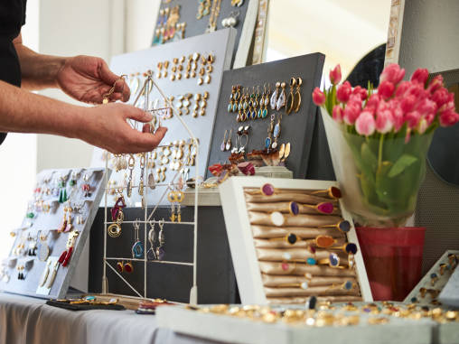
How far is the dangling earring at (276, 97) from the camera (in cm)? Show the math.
Edge pixels: (280, 82), (271, 109)
Real size ≈ 7.3 cm
Apparent size = √((280 − 271)² + (109 − 82)²) = 28 px
Focal length ≈ 610 px
Depth = focal length × real size ÷ apparent size = 610 × 7.3 ÷ 28 = 159.0 cm
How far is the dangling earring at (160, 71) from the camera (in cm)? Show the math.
Edge pixels: (161, 61), (159, 79)
Real size ≈ 5.7 cm
Apparent size = √((161 − 159)² + (79 − 61)²) = 18 px
Depth = focal length × real size ÷ apparent size = 610 × 5.7 ÷ 18 = 193.2 cm
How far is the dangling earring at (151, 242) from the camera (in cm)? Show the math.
Edge pixels: (152, 221), (151, 259)
Real size ≈ 9.6 cm
Apparent size = √((152 − 151)² + (259 − 221)²) = 38 px
Depth = focal length × real size ÷ apparent size = 610 × 9.6 ÷ 38 = 154.1 cm
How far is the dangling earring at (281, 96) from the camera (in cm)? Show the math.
Edge pixels: (283, 82), (279, 110)
Real size ≈ 7.2 cm
Apparent size = √((283 − 279)² + (110 − 82)²) = 28 px
Depth = focal length × real size ÷ apparent size = 610 × 7.2 ÷ 28 = 156.9 cm
